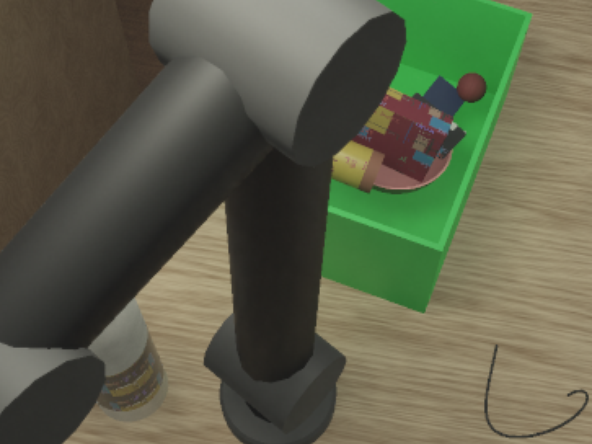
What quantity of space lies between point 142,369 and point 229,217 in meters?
0.34

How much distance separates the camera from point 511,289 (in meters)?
1.13

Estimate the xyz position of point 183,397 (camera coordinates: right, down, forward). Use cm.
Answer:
(-13.6, 21.3, 106.3)

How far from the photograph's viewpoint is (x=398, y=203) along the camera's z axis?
1194 mm

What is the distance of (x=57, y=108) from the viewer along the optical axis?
1598 mm

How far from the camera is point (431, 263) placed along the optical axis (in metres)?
1.00

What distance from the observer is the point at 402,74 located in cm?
130.5

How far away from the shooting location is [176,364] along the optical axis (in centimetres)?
108.4

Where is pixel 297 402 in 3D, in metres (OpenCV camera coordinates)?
(0.002, 0.184, 0.887)

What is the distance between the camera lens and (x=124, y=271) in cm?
54.1

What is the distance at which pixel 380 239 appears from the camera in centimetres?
99.8

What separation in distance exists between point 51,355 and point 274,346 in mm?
304

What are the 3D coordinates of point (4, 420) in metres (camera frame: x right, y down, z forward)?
(-0.173, 0.118, 0.530)

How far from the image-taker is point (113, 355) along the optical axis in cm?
87.6
